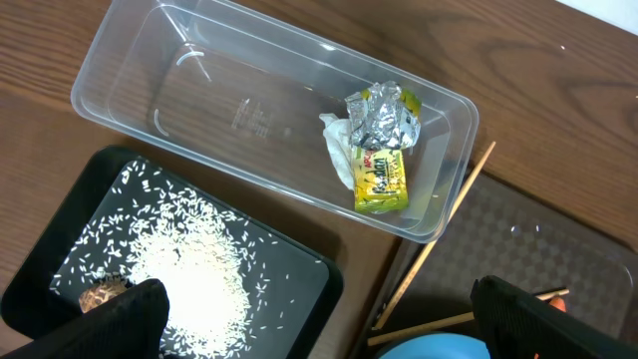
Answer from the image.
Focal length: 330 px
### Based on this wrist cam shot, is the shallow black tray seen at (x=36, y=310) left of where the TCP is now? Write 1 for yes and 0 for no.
1

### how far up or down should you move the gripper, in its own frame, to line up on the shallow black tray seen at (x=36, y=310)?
17.9 centimetres down

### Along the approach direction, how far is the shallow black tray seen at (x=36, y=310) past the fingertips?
About 15.3 centimetres

